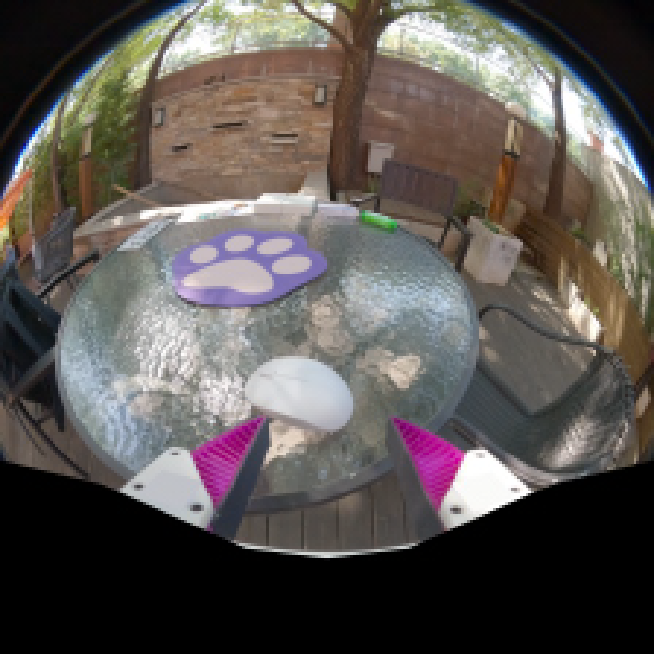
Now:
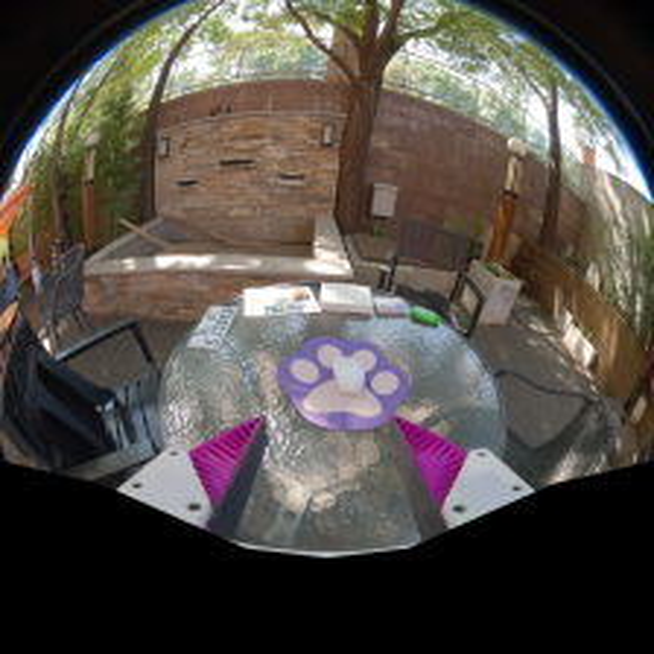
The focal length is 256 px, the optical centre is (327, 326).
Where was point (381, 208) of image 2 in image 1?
[376, 166]
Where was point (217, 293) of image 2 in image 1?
hidden
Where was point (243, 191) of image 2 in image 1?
[236, 151]
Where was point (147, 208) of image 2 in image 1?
[142, 175]
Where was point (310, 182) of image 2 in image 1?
[303, 140]
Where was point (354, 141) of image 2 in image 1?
[347, 100]
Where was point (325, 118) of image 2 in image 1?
[318, 80]
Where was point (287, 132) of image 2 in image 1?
[279, 94]
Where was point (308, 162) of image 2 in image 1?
[300, 121]
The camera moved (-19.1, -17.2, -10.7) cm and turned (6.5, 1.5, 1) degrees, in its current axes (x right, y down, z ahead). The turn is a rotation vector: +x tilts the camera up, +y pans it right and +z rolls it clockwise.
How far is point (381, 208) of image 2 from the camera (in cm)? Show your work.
Same point in image 1: (376, 166)
Lens distortion: too large to triangulate
Depth by eye ≈ 314.1 cm
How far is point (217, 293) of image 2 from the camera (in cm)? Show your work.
Same point in image 1: hidden, so can't triangulate
Depth by eye ≈ 163.9 cm
